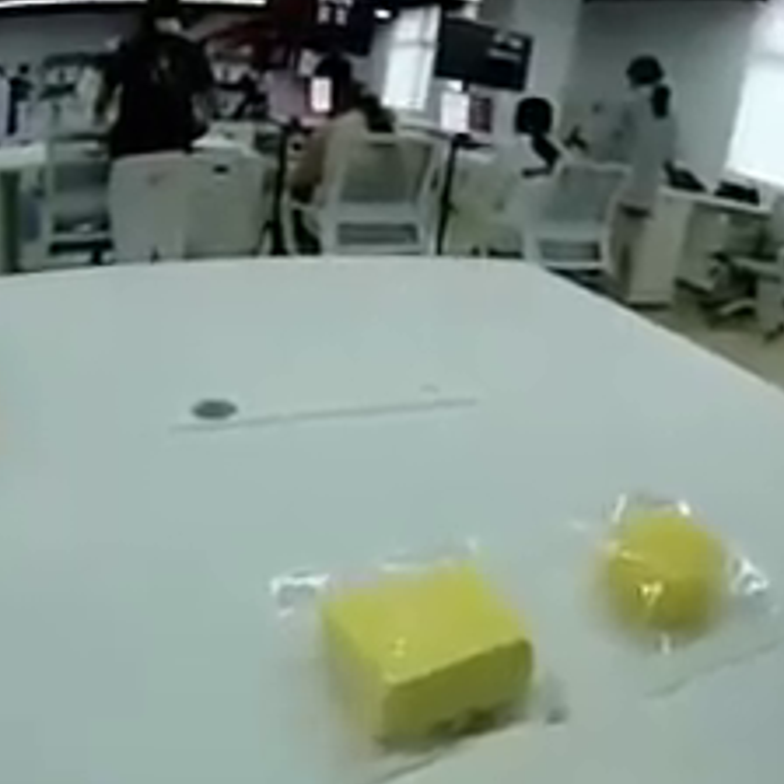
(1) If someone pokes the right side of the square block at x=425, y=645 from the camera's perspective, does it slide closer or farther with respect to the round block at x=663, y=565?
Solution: Farther
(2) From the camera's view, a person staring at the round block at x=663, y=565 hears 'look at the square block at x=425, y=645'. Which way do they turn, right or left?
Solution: Left
